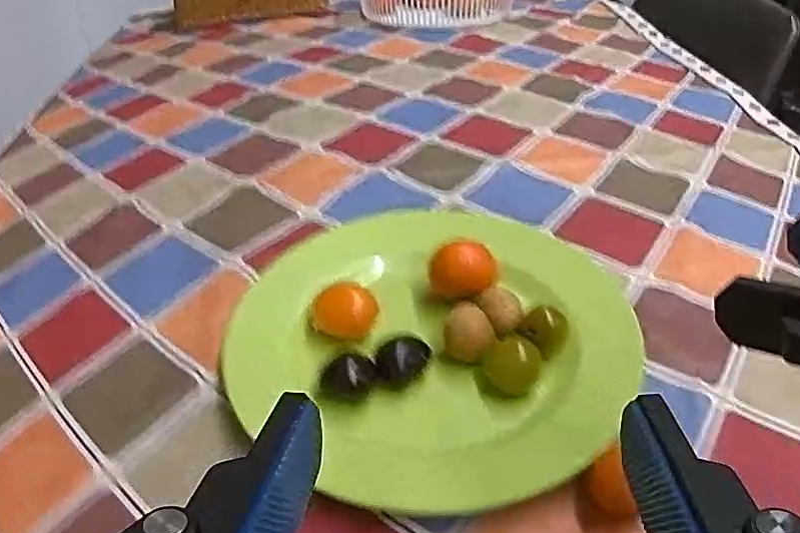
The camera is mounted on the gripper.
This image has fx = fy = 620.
the green plate span across (centimetres)	21.4
farther from viewpoint the smaller orange at (464,270) vs the green plate	smaller orange
